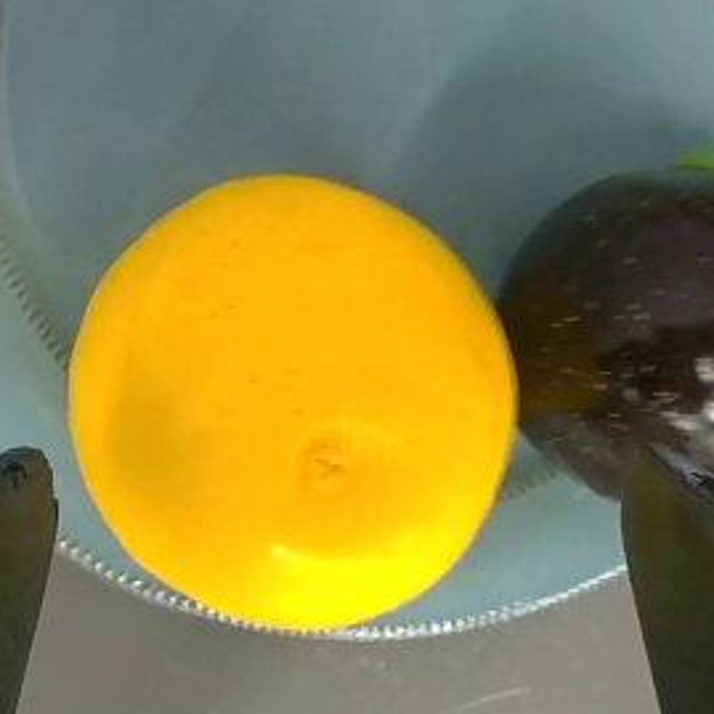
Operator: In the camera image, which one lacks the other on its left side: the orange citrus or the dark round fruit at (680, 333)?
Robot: The orange citrus
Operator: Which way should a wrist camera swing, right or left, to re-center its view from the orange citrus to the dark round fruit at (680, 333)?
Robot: Right
